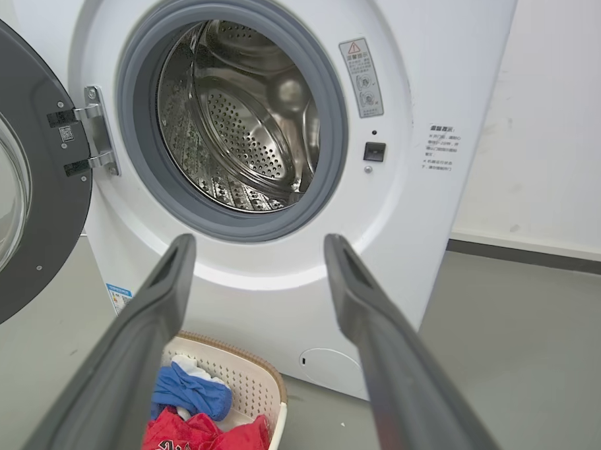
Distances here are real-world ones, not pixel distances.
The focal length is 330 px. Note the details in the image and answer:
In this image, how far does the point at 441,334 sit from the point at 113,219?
0.75m

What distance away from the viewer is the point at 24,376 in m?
0.61

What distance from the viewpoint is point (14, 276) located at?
0.41 metres

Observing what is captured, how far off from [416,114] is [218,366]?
49.7 cm

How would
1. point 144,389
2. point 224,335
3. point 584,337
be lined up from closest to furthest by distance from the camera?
1. point 144,389
2. point 224,335
3. point 584,337

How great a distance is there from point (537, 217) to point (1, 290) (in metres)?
1.22

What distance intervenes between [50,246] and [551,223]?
3.873 ft

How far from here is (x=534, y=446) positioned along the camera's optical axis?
23.47 inches

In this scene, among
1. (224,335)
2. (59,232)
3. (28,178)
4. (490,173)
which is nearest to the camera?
(28,178)

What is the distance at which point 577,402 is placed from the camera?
0.67 metres

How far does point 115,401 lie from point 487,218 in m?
1.10

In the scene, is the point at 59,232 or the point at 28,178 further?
the point at 59,232

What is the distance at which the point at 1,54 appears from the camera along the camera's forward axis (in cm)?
33.6

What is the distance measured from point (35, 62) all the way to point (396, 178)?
476 millimetres

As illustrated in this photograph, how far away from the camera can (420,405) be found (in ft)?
0.21

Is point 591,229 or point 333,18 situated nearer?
point 333,18

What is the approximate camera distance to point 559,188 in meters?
0.93

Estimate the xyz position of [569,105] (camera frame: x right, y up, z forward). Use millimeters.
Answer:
(627, 282, 833)

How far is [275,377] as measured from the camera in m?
0.50

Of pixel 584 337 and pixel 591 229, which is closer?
pixel 584 337

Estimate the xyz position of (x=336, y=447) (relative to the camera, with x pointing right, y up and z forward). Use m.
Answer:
(0.061, -0.382, 0.566)

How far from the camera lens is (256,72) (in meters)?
0.76

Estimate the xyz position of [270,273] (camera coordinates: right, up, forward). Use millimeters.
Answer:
(-51, -80, 533)
